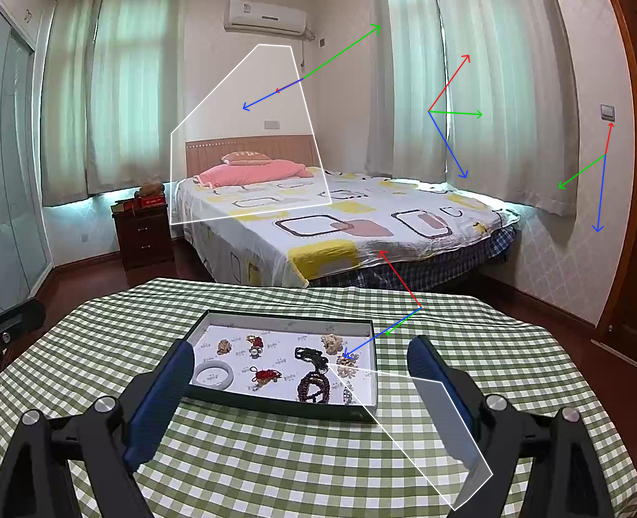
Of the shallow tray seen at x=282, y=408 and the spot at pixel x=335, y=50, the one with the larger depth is the spot at pixel x=335, y=50.
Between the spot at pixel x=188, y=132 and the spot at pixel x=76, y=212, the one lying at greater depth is the spot at pixel x=188, y=132.
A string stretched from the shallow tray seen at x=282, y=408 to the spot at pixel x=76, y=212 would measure 8.6 feet.
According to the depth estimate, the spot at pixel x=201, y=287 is 2.6 feet from the camera.
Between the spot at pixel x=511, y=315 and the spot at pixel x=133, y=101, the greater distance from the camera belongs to the spot at pixel x=133, y=101.
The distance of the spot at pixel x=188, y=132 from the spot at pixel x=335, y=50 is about 5.4 feet.
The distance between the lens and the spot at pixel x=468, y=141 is 5.1 feet.
